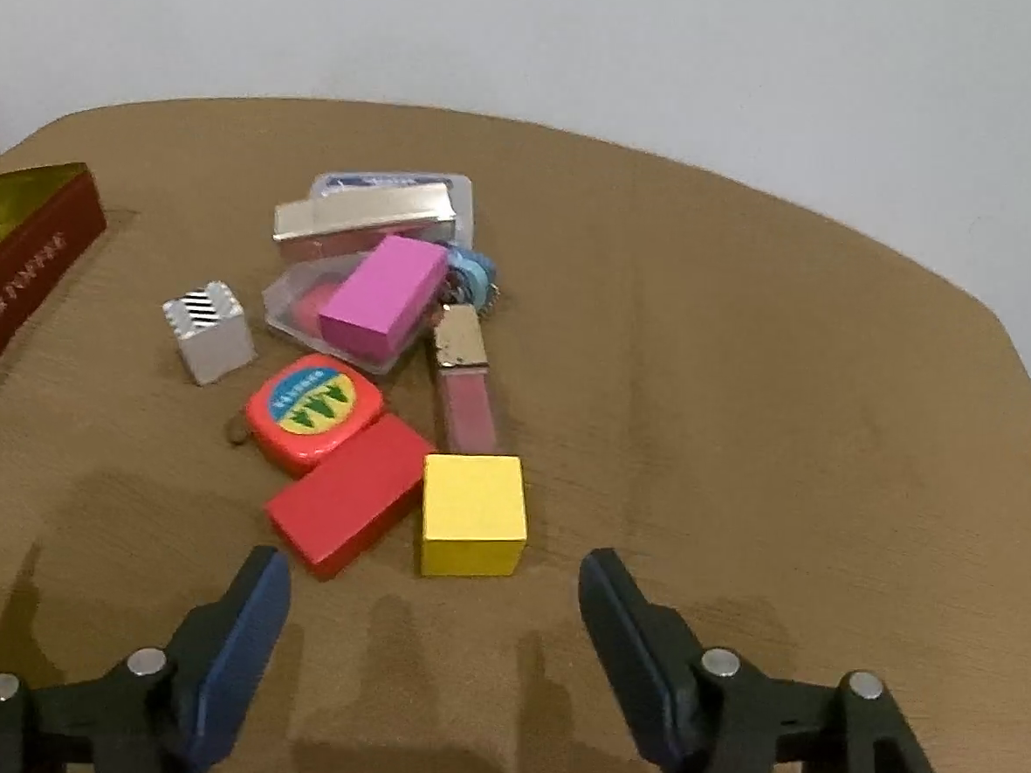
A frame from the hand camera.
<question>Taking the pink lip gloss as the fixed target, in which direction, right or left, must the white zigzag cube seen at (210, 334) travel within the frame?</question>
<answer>Right</answer>
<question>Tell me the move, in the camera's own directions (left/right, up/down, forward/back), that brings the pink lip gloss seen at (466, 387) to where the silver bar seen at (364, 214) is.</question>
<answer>Left by 4.7 cm, up by 8.4 cm and forward by 2.4 cm</answer>
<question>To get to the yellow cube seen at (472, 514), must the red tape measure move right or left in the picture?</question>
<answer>Right</answer>
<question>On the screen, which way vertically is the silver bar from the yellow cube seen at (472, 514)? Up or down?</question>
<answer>Up</answer>
